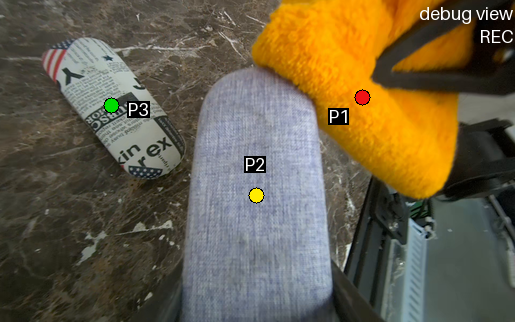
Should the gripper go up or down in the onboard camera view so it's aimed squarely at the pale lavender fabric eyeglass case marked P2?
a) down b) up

b

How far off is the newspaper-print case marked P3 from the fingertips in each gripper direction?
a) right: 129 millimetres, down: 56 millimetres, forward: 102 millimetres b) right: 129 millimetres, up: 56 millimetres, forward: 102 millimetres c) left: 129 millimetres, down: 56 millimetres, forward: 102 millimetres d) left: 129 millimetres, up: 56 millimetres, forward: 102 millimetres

d

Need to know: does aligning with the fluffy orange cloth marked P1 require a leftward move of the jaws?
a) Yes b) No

b

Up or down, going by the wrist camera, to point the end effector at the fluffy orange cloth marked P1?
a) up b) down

a

